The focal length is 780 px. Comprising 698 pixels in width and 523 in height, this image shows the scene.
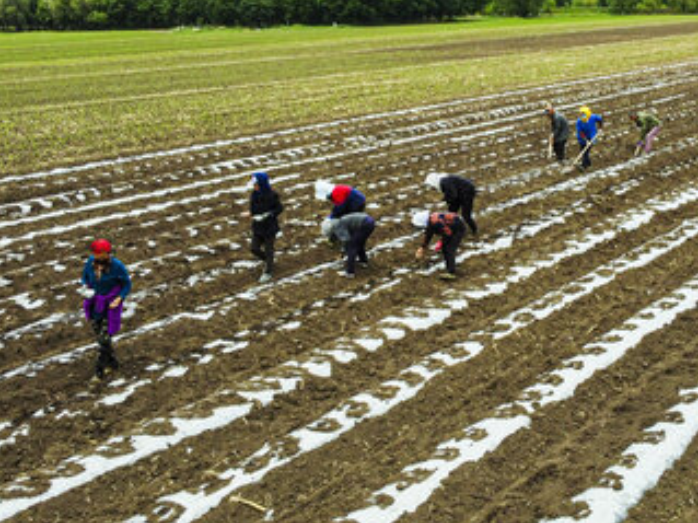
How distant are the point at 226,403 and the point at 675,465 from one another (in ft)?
13.9

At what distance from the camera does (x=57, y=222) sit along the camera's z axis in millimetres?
14609

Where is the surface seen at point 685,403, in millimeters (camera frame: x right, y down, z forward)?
(3271, 1388, 7346)

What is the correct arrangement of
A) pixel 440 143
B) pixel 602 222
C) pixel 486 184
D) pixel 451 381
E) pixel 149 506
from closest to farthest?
pixel 149 506 → pixel 451 381 → pixel 602 222 → pixel 486 184 → pixel 440 143

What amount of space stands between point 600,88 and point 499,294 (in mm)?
24165

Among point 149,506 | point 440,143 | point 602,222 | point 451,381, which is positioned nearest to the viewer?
point 149,506

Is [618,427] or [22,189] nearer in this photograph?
[618,427]

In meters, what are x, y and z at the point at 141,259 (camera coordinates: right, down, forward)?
(-3.08, -0.05, 12.36)

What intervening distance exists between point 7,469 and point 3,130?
2019 centimetres

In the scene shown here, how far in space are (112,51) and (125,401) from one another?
60679 mm

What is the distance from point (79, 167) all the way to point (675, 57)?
37613 mm

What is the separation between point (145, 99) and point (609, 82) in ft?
65.0

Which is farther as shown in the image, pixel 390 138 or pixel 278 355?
pixel 390 138

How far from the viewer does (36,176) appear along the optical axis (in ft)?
59.9

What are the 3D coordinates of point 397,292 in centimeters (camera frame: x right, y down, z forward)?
(68, 41, 1070)

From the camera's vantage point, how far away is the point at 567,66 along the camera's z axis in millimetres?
41320

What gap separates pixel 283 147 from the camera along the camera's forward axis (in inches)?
830

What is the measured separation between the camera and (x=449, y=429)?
724cm

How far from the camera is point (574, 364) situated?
8.31 m

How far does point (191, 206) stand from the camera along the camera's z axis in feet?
50.3

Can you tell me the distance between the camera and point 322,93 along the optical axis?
3277 cm

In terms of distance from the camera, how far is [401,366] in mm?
8546

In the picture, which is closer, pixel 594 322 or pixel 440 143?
pixel 594 322
